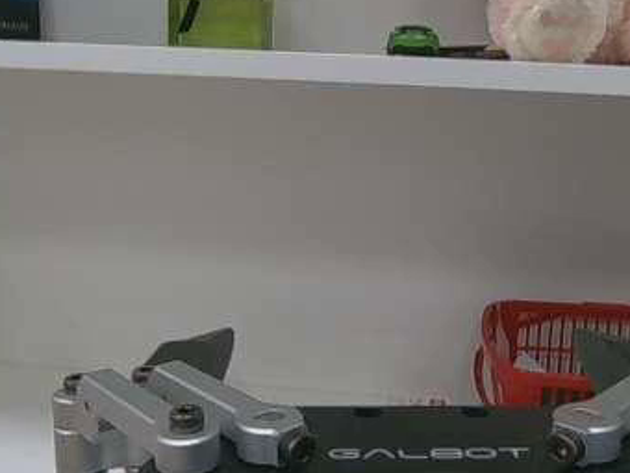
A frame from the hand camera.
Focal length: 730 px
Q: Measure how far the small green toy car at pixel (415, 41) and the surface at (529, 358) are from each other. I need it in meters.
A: 0.331 meters
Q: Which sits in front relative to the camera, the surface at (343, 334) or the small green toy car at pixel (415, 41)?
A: The small green toy car at pixel (415, 41)
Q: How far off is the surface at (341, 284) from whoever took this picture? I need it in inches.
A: 28.2 inches
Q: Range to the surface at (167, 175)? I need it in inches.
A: 28.5 inches
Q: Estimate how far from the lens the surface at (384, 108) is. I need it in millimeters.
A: 671 millimeters
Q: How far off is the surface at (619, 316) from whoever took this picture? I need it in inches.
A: 26.3 inches
